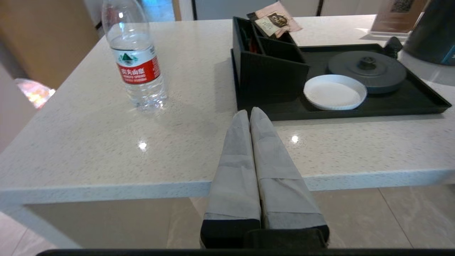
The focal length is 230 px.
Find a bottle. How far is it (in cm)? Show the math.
Pixel: (137, 60)
Edges: (114, 59), (154, 48)
Size in the image = √((154 − 114)² + (59 − 48)²) = 41 px
True size ≈ 5.3 cm
Depth = focal length × true size ÷ size in the image = 230 × 5.3 ÷ 41 = 29.7 cm
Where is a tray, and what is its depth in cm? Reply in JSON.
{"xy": [408, 103], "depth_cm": 41.0}
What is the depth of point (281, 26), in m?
0.474
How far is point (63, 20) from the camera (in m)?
1.893
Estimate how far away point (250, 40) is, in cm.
44.2
